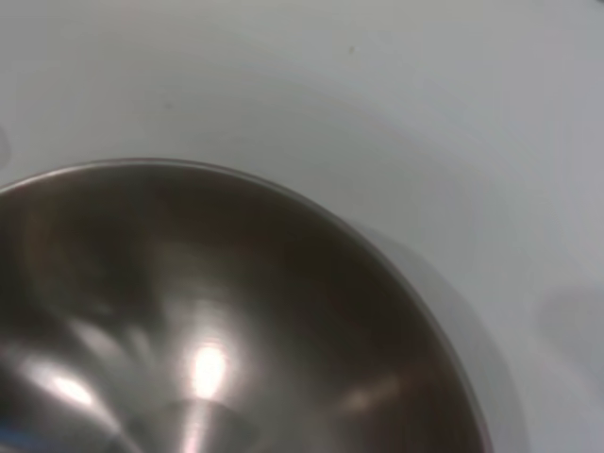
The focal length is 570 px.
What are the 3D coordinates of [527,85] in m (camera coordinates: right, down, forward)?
(0.111, -0.072, 0.292)

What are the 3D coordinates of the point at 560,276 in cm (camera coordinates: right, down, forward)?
(11.4, 2.2, 26.0)

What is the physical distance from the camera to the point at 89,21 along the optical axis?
30.8 centimetres

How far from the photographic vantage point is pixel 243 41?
302mm

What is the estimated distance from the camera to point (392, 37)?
0.989ft

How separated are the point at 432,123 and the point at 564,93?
0.069 meters

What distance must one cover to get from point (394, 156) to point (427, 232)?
42 millimetres

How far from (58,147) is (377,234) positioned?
163 millimetres

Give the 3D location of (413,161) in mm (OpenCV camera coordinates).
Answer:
(52, -32, 280)

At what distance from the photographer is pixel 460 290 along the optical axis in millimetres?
259

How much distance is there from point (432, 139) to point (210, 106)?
0.113m

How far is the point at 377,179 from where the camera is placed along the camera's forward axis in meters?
0.277

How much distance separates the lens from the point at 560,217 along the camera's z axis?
0.270 metres

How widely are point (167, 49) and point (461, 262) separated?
18.5cm

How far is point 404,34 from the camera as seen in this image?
0.302 metres

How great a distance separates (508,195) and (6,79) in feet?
0.852

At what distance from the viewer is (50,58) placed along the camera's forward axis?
30.1cm

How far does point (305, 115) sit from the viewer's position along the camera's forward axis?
0.288m
